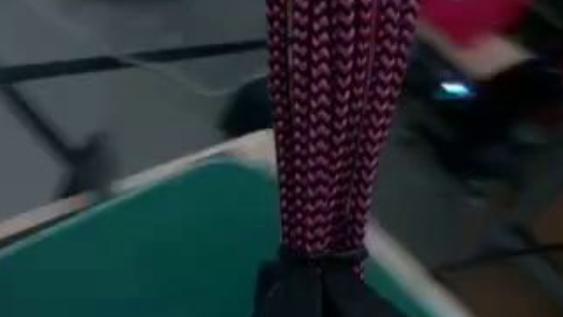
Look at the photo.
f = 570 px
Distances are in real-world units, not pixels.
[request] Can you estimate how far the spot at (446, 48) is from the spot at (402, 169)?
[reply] 1.09 m
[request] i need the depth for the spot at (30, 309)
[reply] 0.18 m
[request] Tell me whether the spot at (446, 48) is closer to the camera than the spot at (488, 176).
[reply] Yes
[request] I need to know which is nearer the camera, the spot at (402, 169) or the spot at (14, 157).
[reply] The spot at (14, 157)
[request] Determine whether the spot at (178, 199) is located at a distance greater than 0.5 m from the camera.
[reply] No
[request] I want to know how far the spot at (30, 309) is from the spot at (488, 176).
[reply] 2.66 m
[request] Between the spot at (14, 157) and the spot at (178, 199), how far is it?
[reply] 1.53 m
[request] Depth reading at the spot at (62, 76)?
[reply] 1.94 m
